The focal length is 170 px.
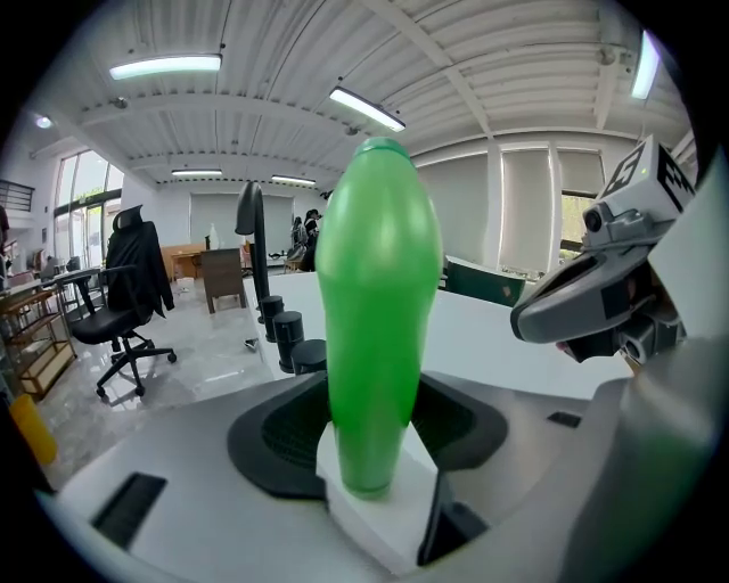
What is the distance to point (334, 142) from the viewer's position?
2.895 metres

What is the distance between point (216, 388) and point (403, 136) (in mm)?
4255

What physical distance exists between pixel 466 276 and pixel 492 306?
6.004ft

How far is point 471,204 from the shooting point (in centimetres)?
257.4

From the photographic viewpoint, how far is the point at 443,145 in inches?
93.19

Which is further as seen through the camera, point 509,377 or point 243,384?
point 243,384

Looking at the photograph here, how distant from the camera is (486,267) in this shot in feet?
8.260

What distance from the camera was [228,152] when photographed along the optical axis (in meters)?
2.577

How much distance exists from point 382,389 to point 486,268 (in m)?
2.957

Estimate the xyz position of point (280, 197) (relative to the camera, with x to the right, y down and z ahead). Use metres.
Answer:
(-2.388, -2.708, 4.489)

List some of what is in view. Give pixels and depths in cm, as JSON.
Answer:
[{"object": "bottle", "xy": [375, 297], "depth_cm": 6.5}]

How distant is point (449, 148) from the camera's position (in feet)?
8.217

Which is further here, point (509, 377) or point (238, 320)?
point (238, 320)

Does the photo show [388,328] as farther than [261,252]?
No

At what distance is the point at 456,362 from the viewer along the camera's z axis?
309mm

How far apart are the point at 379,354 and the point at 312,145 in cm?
430.1

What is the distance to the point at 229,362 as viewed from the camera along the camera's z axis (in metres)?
1.034

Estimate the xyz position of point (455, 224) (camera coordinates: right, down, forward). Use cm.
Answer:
(174.4, -119.5, 288.1)
